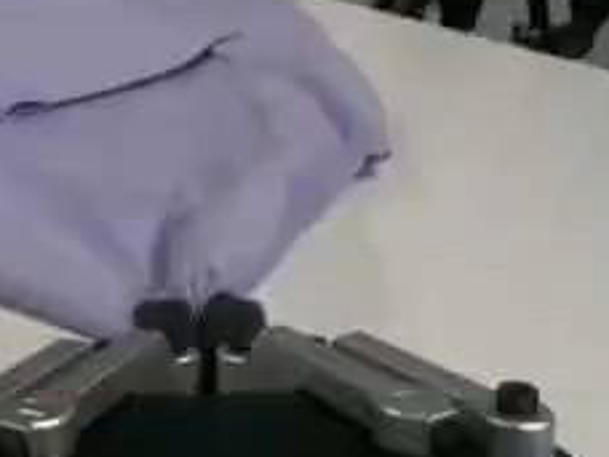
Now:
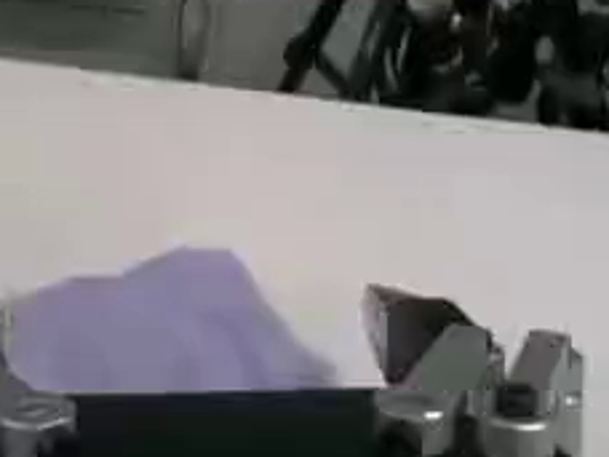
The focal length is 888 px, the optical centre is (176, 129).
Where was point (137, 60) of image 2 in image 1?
hidden
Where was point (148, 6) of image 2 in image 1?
hidden
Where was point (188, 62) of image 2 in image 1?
hidden
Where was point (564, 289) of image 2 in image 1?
[398, 68]
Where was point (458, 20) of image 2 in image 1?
hidden
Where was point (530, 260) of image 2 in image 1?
[384, 57]
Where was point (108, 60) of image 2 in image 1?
hidden
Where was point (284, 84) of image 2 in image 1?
hidden
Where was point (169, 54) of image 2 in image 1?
hidden
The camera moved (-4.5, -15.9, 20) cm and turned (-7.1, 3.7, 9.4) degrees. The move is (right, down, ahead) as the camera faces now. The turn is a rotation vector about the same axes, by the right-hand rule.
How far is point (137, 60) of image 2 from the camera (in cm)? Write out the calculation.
Match in image 1: hidden, so can't triangulate
Depth ≈ 114.2 cm
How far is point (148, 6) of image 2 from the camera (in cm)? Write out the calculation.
Match in image 1: hidden, so can't triangulate
Depth ≈ 111.2 cm
